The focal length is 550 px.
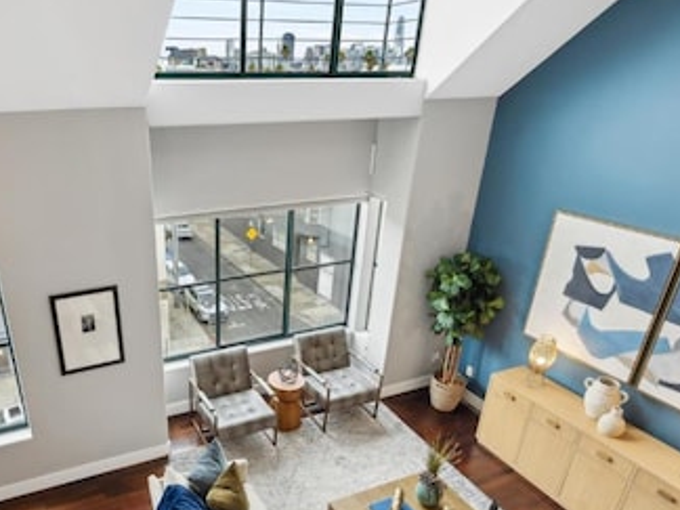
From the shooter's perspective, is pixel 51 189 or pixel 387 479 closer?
pixel 51 189

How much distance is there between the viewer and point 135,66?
3.52 metres

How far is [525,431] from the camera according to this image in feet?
17.8

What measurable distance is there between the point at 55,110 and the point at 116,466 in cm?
327

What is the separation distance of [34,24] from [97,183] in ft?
4.33

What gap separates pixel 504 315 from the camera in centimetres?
617

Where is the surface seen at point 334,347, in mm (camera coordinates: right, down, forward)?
(-113, 1064, 6302)

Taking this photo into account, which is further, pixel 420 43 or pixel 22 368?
pixel 420 43

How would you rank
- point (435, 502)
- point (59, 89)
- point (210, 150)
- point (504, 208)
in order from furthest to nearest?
point (504, 208)
point (210, 150)
point (435, 502)
point (59, 89)

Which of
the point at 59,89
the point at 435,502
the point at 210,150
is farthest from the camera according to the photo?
the point at 210,150

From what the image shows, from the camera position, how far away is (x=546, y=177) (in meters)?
5.64

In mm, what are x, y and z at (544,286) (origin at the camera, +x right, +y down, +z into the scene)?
(1816, 328, 5692)

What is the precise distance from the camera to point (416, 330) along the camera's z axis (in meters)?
6.54

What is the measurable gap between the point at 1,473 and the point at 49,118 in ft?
10.0

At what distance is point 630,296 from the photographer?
507 cm

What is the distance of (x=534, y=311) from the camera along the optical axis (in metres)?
5.82

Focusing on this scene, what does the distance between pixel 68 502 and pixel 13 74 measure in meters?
3.56

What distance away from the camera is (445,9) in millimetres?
5127

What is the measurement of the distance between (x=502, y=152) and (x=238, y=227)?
8.86 ft

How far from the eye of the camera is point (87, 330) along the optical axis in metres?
4.22

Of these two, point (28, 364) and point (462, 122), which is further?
point (462, 122)

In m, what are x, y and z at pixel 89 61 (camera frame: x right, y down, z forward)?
(-1.61, -1.23, 3.33)

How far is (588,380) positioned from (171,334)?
399 cm
